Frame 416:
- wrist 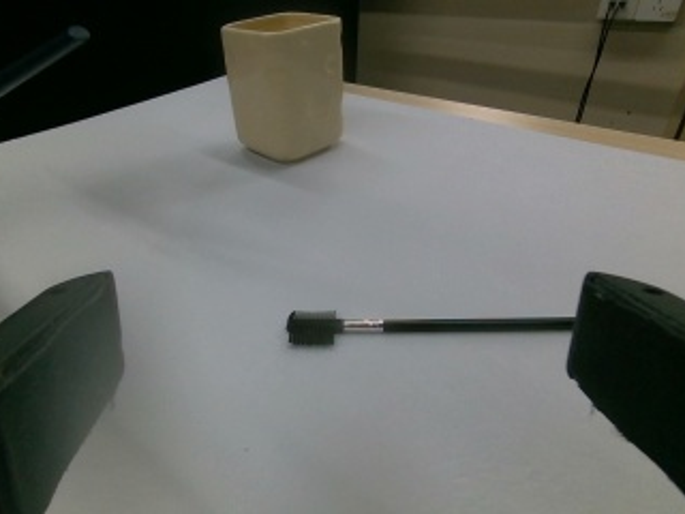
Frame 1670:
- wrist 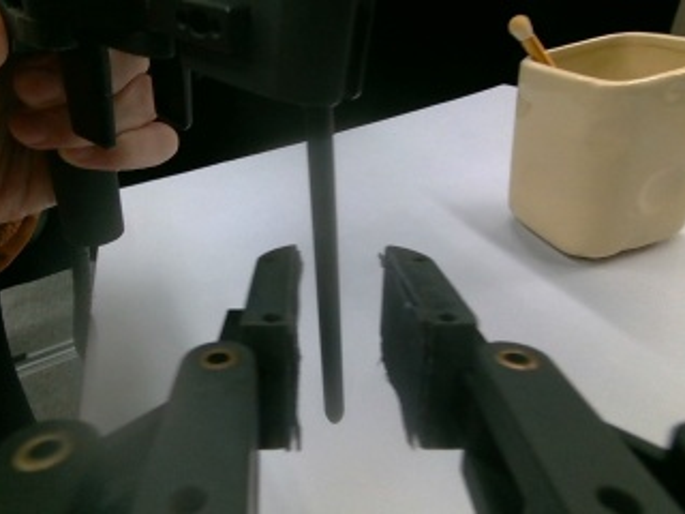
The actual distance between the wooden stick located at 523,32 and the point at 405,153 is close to 194mm.
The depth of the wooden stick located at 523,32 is 278mm.
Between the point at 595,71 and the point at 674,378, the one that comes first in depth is the point at 674,378.
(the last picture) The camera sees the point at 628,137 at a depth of 246mm.
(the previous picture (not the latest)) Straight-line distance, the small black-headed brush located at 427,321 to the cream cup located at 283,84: 233mm.
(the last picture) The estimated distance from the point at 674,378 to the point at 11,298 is 2010mm.
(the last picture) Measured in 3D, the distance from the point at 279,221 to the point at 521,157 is 187mm.
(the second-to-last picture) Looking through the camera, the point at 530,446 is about 187mm away.
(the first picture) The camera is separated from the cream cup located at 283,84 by 369mm.
